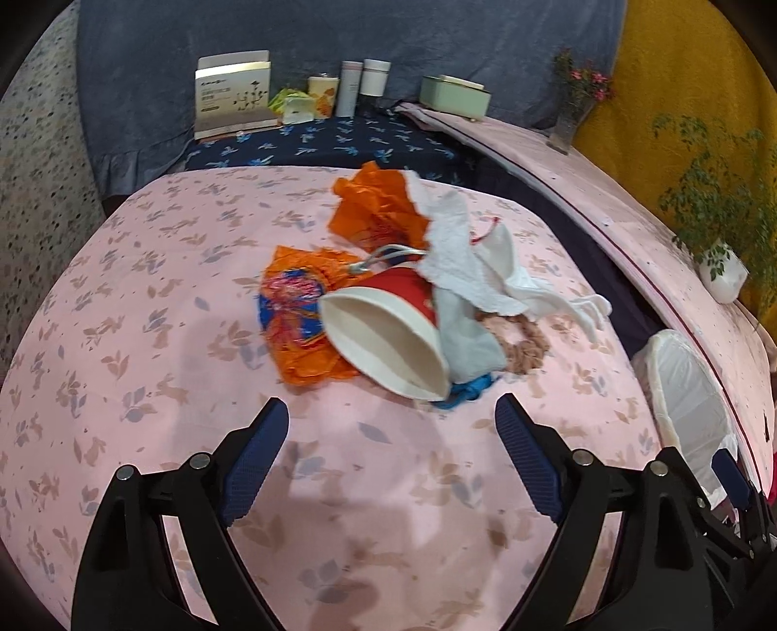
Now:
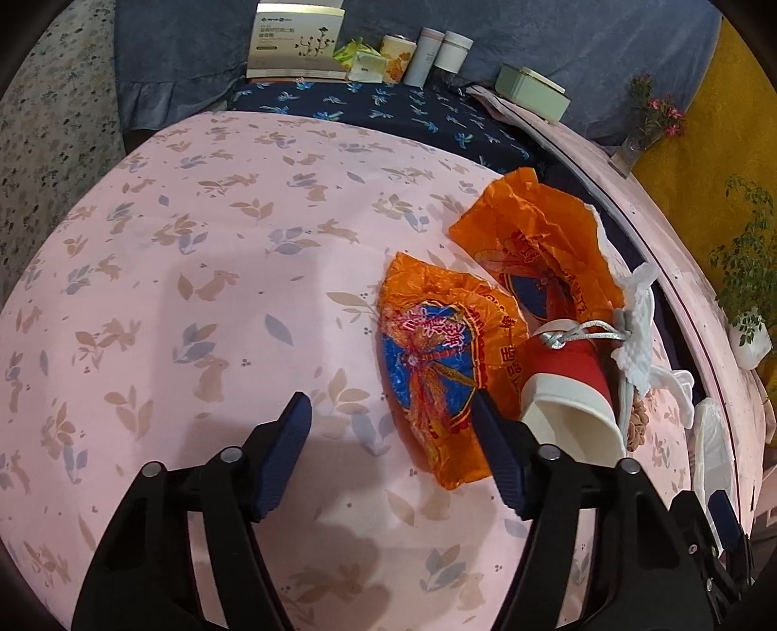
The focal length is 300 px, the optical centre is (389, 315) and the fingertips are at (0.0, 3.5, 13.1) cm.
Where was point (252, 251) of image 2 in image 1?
[191, 264]
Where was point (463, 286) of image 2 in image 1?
[323, 257]
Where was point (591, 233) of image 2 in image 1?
[407, 191]
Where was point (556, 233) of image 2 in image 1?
[394, 202]
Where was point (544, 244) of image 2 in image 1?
[388, 213]
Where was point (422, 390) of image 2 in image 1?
[282, 324]
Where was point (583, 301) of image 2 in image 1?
[408, 242]
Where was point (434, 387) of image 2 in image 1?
[292, 322]
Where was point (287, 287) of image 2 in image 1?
[209, 280]
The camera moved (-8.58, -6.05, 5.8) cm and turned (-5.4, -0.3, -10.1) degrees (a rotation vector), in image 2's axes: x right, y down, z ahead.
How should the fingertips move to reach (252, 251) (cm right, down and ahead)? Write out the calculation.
In image 1: (191, 264)
Lens distortion: too large to triangulate
Estimated depth: about 16.6 cm
Right of the camera: about -8.4 cm
Down from the camera: about -3.9 cm
From the fingertips = (right, down, depth) - fingertips = (-8.4, -3.9, 16.6) - (0.0, 3.5, 13.1) = (-8.4, -7.4, 3.5) cm
If I closed now, would that point be between the fingertips? no
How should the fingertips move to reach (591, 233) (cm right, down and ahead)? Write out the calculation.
In image 1: (407, 191)
Lens distortion: too large to triangulate
Estimated depth: about 14.2 cm
Right of the camera: about 11.9 cm
Down from the camera: about -4.8 cm
From the fingertips = (right, down, depth) - fingertips = (11.9, -4.8, 14.2) - (0.0, 3.5, 13.1) = (11.9, -8.3, 1.1) cm
If I closed now, would that point be between the fingertips? no
